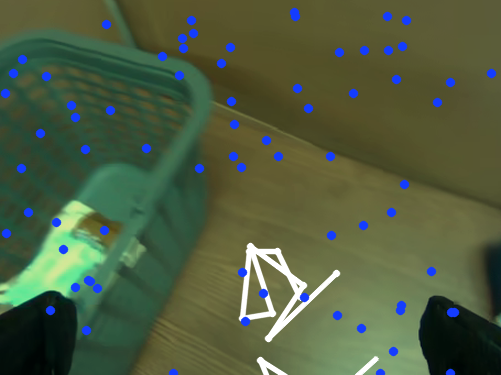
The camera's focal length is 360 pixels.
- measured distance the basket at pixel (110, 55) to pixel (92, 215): 28.0 cm
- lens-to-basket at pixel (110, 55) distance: 40.0 cm
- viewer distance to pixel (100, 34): 70.5 cm
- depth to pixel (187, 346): 51.0 cm
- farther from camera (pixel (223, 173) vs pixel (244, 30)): pixel (223, 173)
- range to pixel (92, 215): 57.6 cm
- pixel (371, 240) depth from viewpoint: 57.0 cm
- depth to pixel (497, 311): 49.6 cm
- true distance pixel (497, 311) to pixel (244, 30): 54.6 cm
